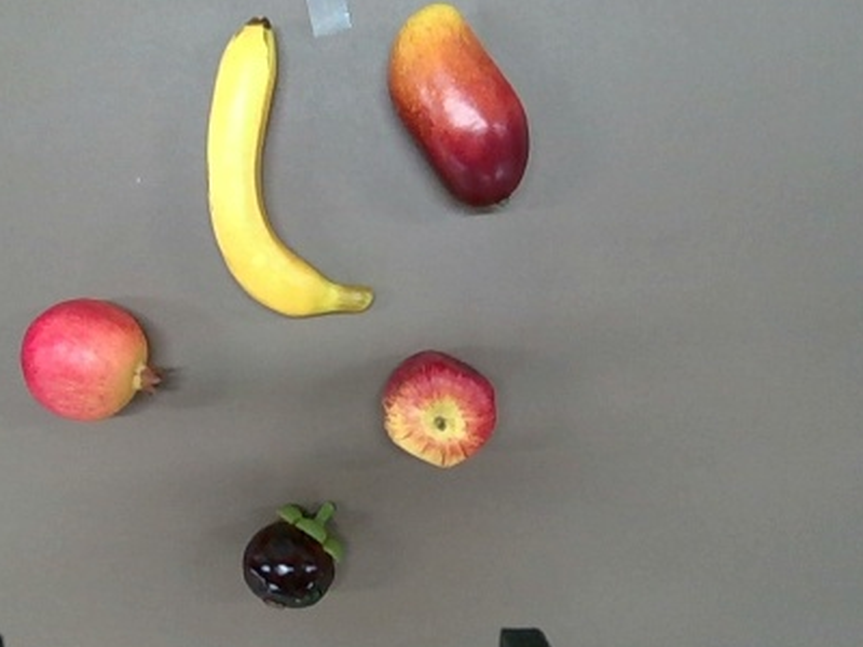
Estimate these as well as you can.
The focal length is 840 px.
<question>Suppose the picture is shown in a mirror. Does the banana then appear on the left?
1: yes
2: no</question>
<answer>2</answer>
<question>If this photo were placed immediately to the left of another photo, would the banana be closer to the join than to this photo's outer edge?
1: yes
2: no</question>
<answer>2</answer>
